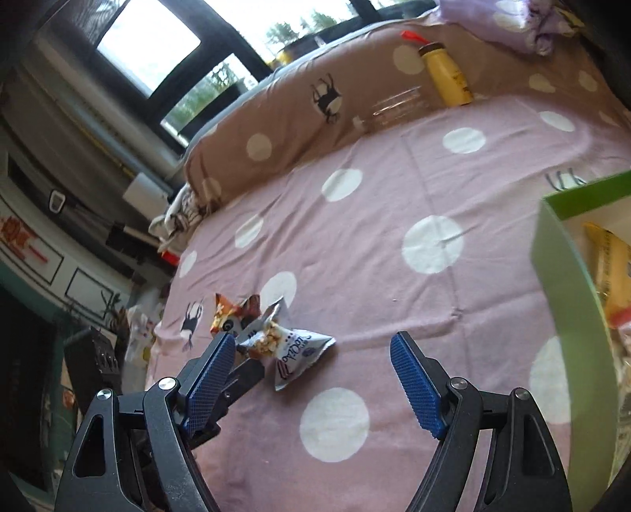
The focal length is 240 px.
If you measured straight from pixel (189, 245) to pixel (266, 424) with a ruler, what would you get? Measure in cm. No need to be exact. Leave out the unit. 53
Can you tell if pixel (393, 278) is closer to the camera than pixel (157, 371)? Yes.
Quick one: pixel (189, 245) or pixel (379, 334), which is farther out from the camera? pixel (189, 245)
